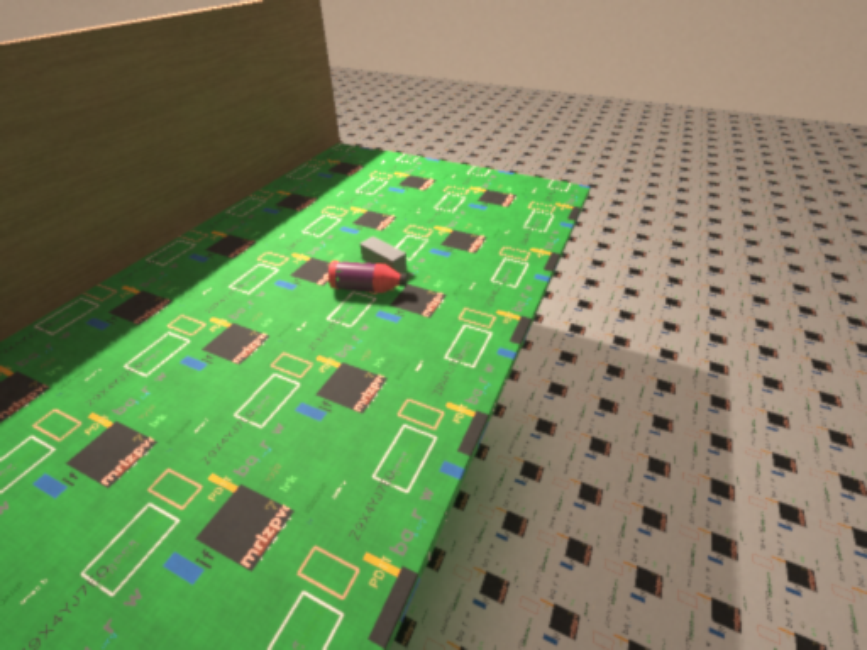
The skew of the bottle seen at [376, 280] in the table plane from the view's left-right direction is 8 deg.
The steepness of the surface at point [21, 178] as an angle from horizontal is 90 deg.
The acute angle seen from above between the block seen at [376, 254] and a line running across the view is 42 deg.
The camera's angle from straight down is 48 deg.
